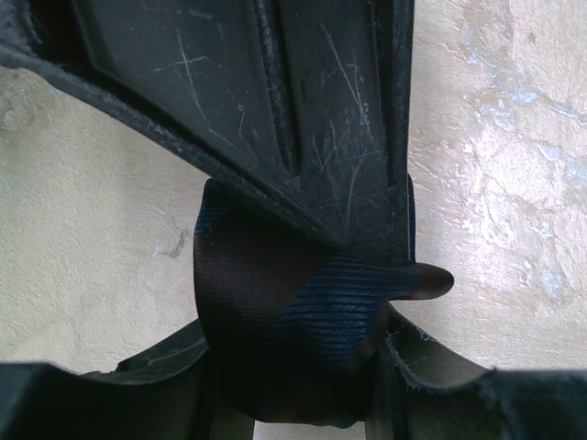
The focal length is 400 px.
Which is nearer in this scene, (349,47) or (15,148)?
(349,47)

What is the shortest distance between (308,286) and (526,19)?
158 millimetres

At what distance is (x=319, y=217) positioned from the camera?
92 mm

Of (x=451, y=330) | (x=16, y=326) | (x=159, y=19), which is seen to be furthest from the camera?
(x=16, y=326)

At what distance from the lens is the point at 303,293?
0.300 ft

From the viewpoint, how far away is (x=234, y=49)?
0.076m

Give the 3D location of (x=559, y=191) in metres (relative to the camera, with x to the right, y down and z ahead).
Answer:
(0.109, -0.012, 0.151)

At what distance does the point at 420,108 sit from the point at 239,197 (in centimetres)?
10.5

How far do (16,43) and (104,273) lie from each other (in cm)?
11.7

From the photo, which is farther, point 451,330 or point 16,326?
point 16,326

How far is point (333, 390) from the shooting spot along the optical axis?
0.098m

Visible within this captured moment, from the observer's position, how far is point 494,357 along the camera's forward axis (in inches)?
5.79

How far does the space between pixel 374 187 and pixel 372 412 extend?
53 millimetres

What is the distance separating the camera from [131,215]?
6.71 inches

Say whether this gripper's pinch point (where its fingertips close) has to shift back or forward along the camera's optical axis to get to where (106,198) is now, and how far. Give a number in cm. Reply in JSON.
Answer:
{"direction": "forward", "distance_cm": 2.4}

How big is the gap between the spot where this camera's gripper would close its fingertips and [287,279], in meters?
0.058

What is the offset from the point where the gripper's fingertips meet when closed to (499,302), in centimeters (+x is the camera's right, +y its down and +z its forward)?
(7.4, 0.8, 0.1)

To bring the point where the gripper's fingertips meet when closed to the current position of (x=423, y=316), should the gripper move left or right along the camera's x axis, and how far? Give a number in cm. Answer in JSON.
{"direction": "right", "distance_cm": 4.4}

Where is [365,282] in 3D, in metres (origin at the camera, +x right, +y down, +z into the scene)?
(0.018, 0.015, 0.095)

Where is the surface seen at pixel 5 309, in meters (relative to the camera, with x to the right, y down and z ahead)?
(-0.116, 0.036, 0.172)

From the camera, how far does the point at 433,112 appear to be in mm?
161

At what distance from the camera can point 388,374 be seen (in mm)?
71

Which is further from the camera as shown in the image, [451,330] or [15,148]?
[15,148]

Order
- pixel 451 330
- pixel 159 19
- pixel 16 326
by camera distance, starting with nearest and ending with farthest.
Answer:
pixel 159 19
pixel 451 330
pixel 16 326

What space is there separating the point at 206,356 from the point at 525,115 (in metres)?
0.155

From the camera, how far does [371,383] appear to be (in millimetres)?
93

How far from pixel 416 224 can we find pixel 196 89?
10.7cm
